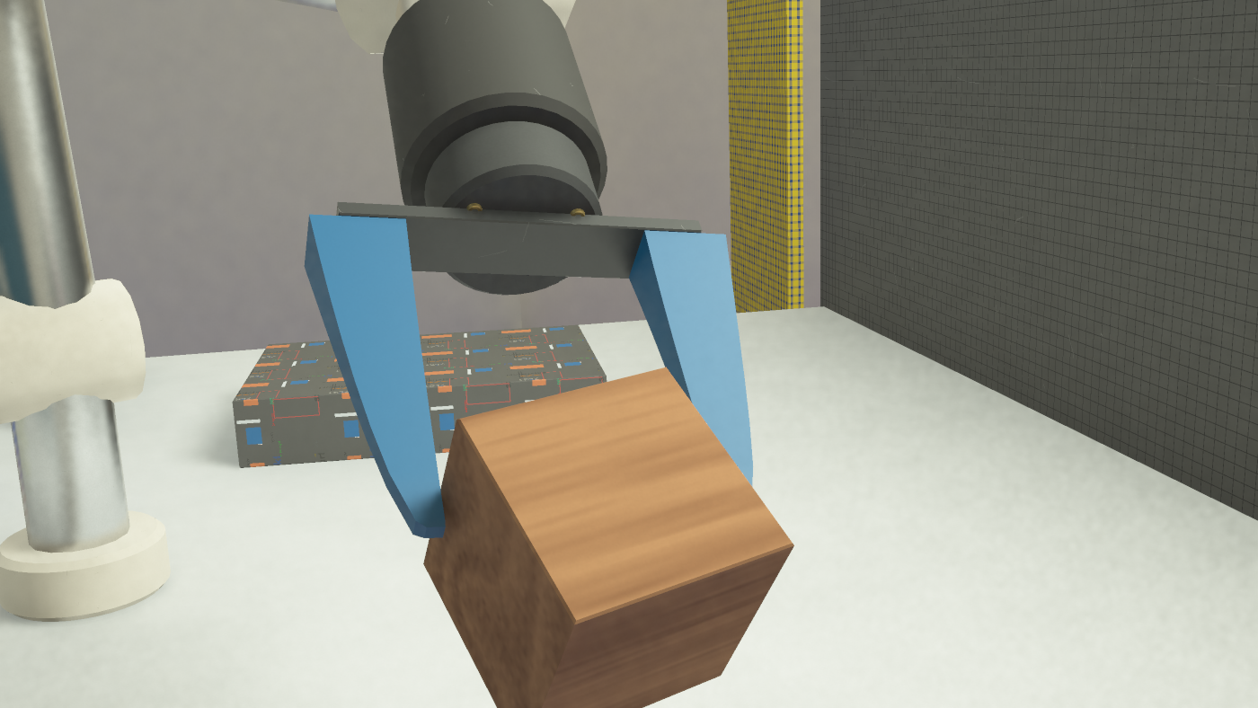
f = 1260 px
Question: I want to know how far the cube at pixel (600, 546) is from the camera.
Answer: Roughly 291 millimetres.

Question: Please report the distance between the lens and the surface at (858, 259).
Answer: Roughly 1409 millimetres.

Question: The surface at (268, 441) vs the surface at (20, 30): how much deeper into the scene is the first?
Answer: Roughly 289 millimetres.

Question: Which has the lower depth value, the surface at (681, 154) or the surface at (979, 550)?
Answer: The surface at (979, 550).

Question: Let me know the depth of the surface at (1020, 265).
Answer: Roughly 1059 millimetres.

